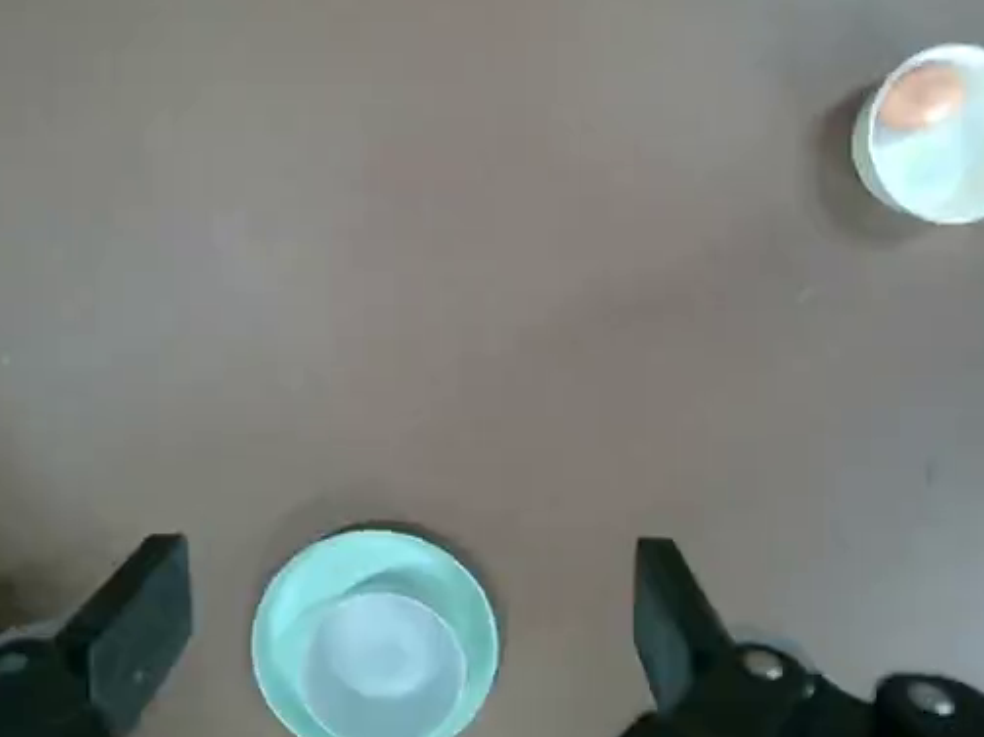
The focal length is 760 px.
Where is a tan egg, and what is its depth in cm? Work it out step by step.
Position in the image: (926, 96)
Endpoints: (906, 72), (932, 124)
Apparent span = √((932 - 906)² + (124 - 72)²) = 58 px
Actual span ≈ 4.2 cm
Depth = focal length · actual span / apparent span = 760 · 4.2 / 58 = 55.0 cm
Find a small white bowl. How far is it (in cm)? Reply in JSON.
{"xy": [951, 173], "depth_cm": 55.9}
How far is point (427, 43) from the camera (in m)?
0.553
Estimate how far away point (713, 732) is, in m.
0.078
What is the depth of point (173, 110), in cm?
55.6
